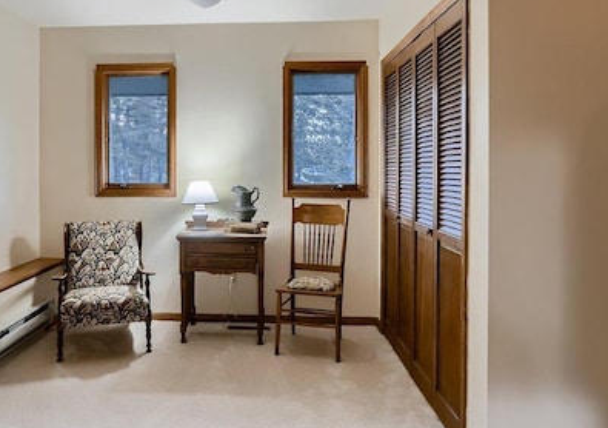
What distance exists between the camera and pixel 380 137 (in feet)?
12.9

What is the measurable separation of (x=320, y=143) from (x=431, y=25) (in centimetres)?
164

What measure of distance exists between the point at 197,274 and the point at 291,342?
105cm

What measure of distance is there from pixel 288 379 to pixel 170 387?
74 cm

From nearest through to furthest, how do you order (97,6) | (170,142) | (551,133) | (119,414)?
(551,133) → (119,414) → (97,6) → (170,142)

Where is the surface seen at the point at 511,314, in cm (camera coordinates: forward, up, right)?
(201, -40, 82)

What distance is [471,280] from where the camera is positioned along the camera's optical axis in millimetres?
2159

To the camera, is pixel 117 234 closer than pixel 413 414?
No

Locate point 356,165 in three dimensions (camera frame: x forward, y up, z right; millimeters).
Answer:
(4110, 423, 432)

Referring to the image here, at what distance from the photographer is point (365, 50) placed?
4.02 m

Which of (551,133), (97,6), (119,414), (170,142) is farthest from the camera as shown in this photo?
(170,142)

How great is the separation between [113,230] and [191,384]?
145cm

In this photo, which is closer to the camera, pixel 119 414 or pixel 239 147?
pixel 119 414

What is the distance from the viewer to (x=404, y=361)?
3.28 meters

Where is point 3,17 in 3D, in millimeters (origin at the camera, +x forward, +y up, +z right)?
(3262, 1509, -2305)

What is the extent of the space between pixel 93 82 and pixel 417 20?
274cm

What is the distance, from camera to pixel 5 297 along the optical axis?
3079 millimetres

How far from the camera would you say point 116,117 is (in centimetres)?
398

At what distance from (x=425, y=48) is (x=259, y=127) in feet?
5.52

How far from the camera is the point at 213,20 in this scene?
12.5ft

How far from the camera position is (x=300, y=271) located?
4.04 meters

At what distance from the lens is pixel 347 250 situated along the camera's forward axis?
13.4 feet
